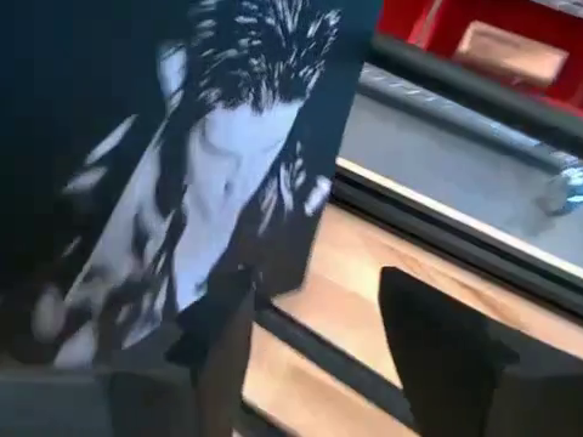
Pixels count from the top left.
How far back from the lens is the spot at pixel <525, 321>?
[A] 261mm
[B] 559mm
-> A
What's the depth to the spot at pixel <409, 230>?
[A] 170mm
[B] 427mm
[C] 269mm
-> C
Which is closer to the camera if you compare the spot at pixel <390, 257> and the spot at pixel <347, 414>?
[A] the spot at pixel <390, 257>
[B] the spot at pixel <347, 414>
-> B
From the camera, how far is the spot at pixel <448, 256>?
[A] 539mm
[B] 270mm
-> B
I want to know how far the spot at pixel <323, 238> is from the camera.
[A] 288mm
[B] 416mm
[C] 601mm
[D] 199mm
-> A
